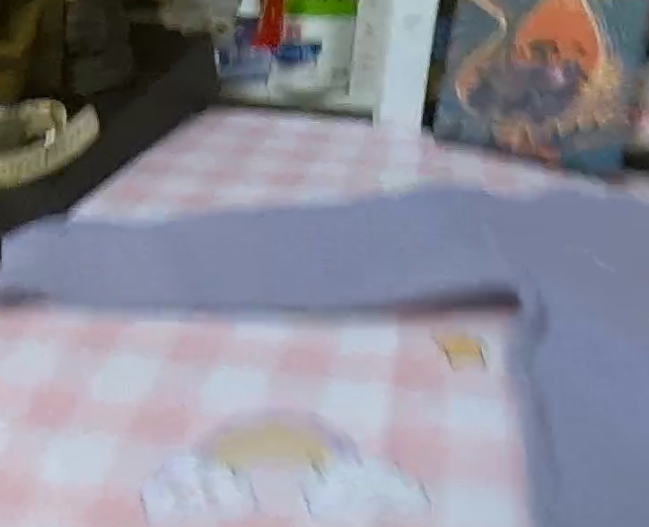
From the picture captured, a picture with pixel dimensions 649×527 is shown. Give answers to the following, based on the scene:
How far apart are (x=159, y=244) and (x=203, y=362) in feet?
0.383

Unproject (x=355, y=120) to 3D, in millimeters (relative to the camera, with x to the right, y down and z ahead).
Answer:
(26, -140, 650)

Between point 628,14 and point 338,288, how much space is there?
1.185 feet

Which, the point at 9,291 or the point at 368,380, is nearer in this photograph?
the point at 368,380

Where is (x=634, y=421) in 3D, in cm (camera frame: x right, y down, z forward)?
(13.3, 6.6, 26.1)

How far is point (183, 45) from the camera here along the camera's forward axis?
62.5 centimetres

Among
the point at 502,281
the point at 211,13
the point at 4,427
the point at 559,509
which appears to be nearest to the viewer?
the point at 559,509

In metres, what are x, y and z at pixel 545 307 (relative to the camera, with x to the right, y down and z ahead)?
(0.113, 0.021, 0.333)

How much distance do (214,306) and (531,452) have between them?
0.572 ft

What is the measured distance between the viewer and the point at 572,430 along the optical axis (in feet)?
0.841

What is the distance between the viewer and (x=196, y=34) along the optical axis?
0.651m

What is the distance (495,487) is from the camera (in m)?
0.241

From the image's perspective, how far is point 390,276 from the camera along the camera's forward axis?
1.160 ft

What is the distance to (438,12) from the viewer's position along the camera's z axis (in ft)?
1.871

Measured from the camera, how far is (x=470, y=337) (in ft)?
1.081

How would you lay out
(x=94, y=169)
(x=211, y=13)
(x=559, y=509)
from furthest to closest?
1. (x=211, y=13)
2. (x=94, y=169)
3. (x=559, y=509)

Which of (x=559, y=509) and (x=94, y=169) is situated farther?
(x=94, y=169)

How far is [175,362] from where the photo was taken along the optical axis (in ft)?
0.997

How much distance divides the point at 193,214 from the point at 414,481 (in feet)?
0.817

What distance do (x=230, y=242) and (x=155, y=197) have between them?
0.326 ft

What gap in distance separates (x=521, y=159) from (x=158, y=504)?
440 millimetres

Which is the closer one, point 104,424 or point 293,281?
point 104,424

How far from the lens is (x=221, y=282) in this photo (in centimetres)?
36.0
